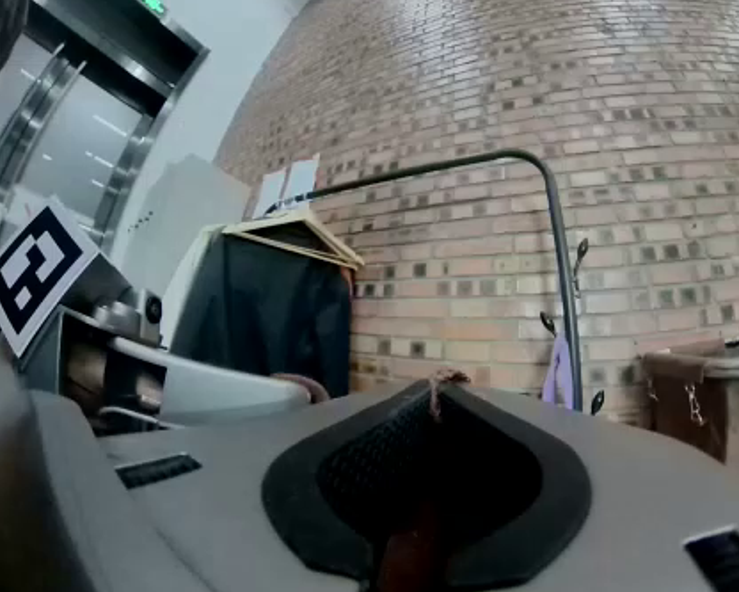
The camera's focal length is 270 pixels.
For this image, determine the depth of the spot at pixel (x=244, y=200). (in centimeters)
151.3 cm
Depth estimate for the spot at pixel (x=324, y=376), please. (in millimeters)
840 mm
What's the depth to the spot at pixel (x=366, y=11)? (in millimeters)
1441 mm
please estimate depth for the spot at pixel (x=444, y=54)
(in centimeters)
91.9 cm
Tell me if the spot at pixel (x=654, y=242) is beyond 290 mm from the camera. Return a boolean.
True
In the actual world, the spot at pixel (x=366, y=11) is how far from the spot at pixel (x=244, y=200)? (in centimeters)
175.9 cm
